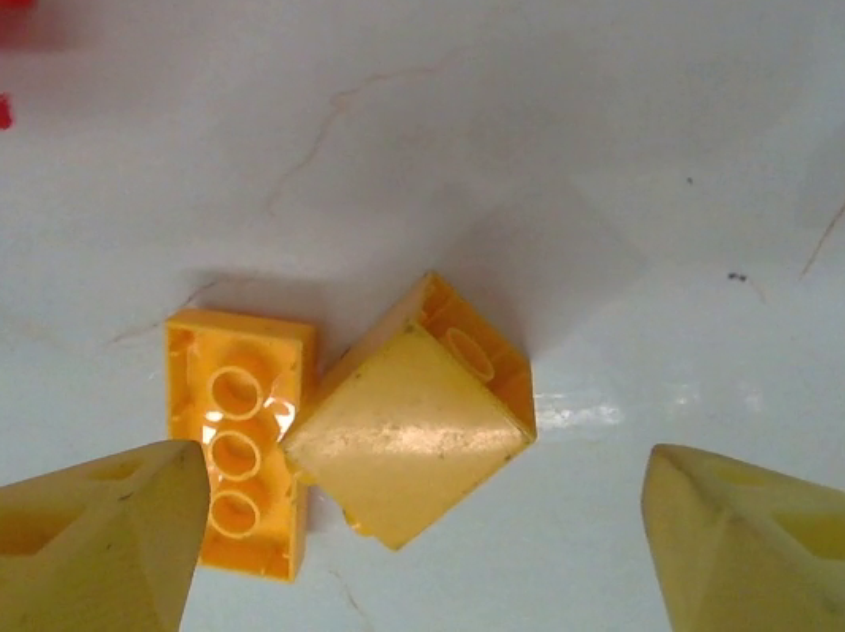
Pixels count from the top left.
Which half of the photo should I crop off to remove the flat brick seen at <240, 442>, right or left?
Answer: left
If the sloped brick seen at <414, 426> were moved slightly leftward in the frame, would it get farther from the flat brick seen at <240, 442> in the image?
Answer: no
